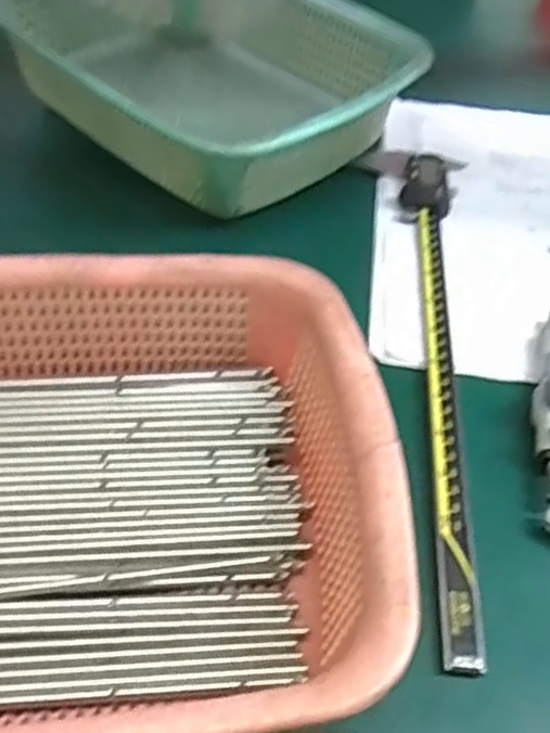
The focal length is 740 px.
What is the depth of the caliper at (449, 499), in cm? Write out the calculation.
Opposite edges: (397, 151), (485, 672)
Real size ~ 30.5 cm
Size in pixels = sqrt((485 - 397)**2 + (672 - 151)**2) = 528 px
Distance = focal length * real size / size in pixels = 740 * 30.5 / 528 = 42.7 cm
